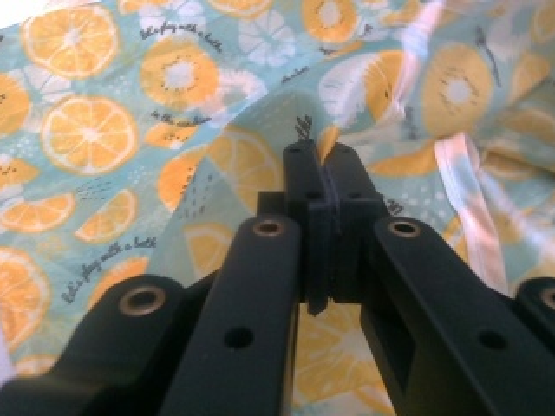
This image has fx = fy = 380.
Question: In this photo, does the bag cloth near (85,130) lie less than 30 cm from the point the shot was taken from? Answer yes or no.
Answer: Yes.

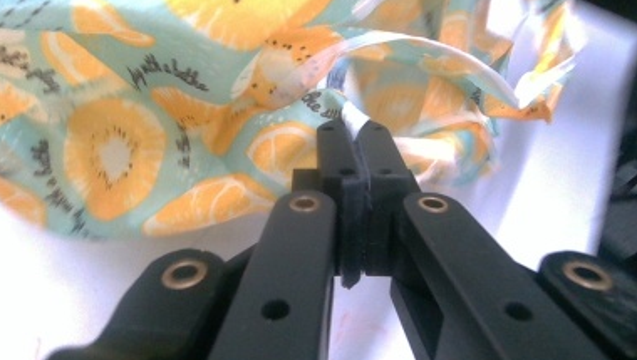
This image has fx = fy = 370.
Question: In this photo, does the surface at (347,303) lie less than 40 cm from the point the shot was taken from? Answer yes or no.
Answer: Yes.

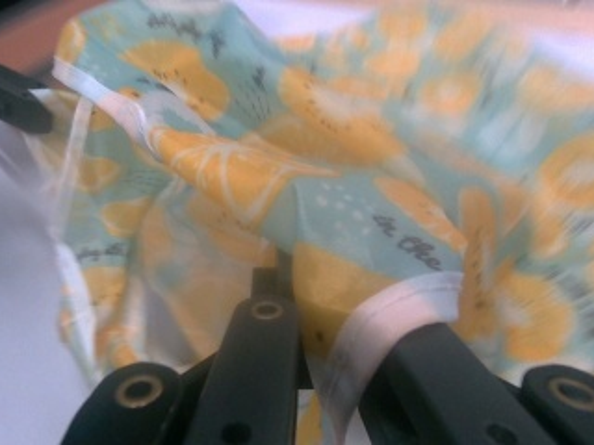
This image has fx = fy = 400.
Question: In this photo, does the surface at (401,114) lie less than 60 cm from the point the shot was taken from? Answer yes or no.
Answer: Yes.

